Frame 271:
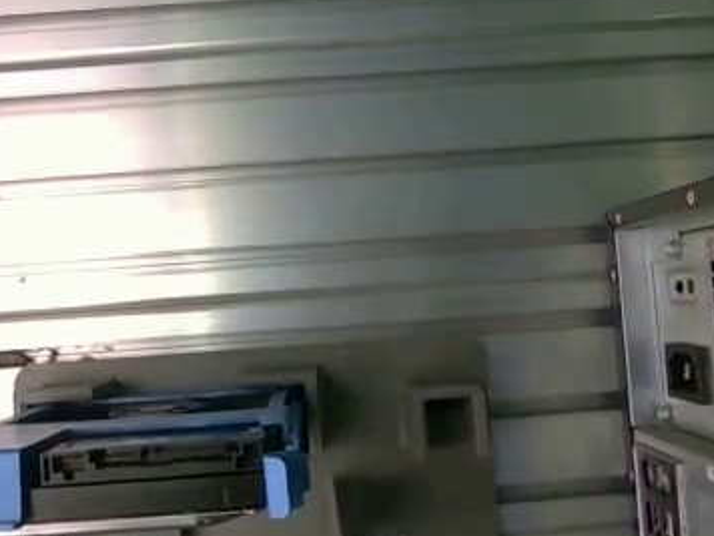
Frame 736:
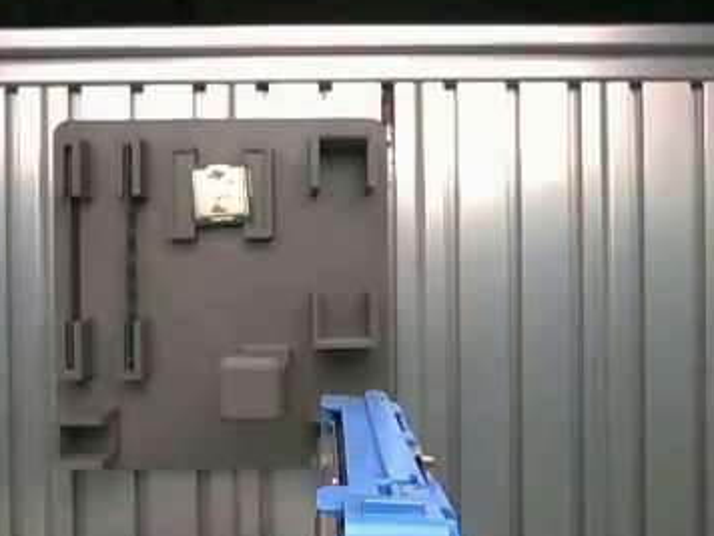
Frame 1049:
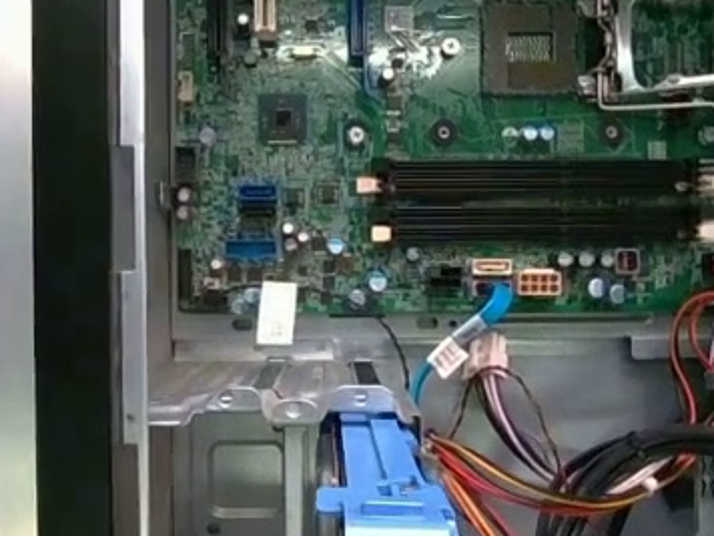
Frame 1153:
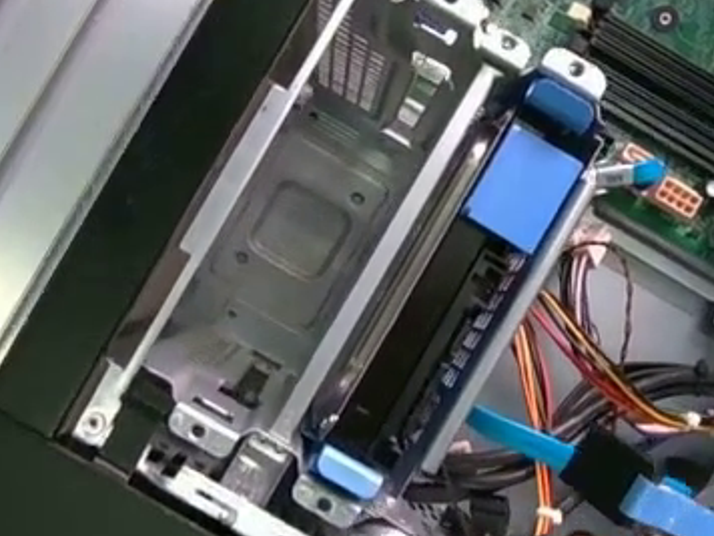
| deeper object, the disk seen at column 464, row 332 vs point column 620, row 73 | point column 620, row 73 |
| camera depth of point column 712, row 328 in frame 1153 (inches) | 14 |
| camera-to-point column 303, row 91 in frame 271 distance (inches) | 15 |
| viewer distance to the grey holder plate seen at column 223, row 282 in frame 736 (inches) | 19 |
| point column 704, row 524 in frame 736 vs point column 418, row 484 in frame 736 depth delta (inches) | 14 |
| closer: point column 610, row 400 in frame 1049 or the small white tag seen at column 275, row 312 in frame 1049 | small white tag seen at column 275, row 312 in frame 1049 |
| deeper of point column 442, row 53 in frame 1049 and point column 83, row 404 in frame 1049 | point column 442, row 53 in frame 1049 |
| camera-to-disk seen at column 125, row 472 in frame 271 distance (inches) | 8 |
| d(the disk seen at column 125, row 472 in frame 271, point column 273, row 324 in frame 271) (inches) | 6 |
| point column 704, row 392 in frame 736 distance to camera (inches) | 20 |
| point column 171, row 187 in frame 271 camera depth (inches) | 15 |
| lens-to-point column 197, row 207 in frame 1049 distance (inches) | 14 |
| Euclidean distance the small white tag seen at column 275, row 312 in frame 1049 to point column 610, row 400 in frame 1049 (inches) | 7 |
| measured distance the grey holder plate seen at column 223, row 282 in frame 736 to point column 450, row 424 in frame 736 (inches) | 7 |
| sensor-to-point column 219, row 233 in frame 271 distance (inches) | 15 |
